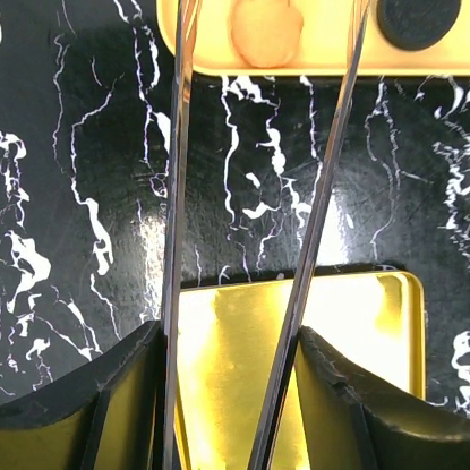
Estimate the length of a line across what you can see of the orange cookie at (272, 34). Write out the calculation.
True size ≈ 4.1 cm
Edges: (230, 34), (300, 34)
Size in pixels = 300 - 230 = 70 px
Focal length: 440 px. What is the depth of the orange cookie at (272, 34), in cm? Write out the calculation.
Distance = focal length × true size / size in pixels = 440 × 4.1 / 70 = 25.8 cm
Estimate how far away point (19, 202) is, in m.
0.297
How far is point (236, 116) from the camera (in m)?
0.280
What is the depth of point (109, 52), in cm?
27.4
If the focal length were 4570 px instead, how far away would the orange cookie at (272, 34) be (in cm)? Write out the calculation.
Distance = focal length × true size / size in pixels = 4570 × 4.1 / 70 = 267.7 cm
